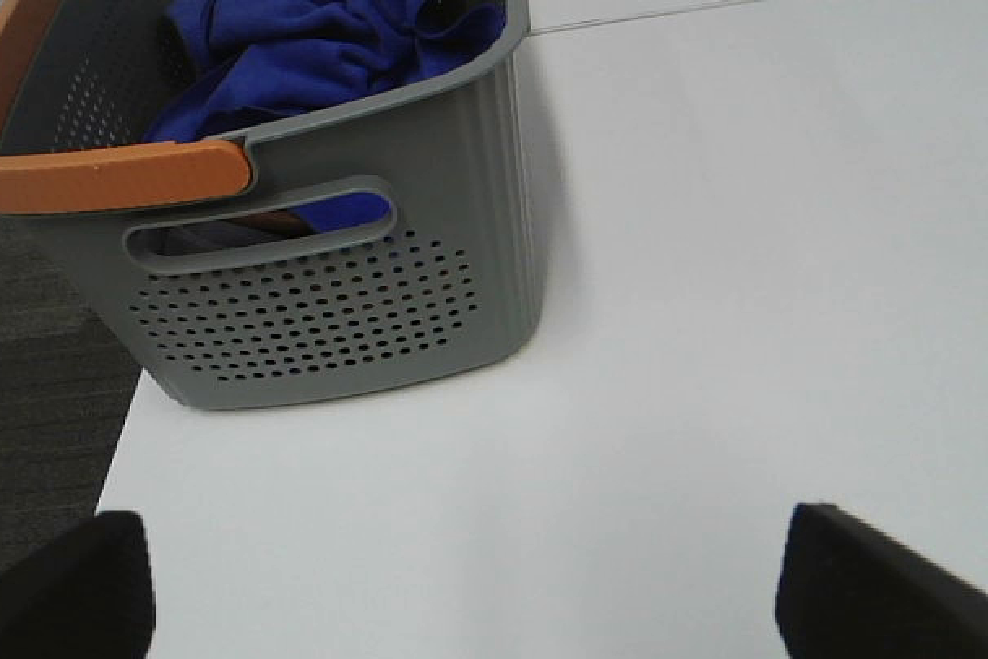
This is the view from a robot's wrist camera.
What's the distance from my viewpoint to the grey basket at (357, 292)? 39.4 cm
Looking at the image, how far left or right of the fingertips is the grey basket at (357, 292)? Left 4.9 cm
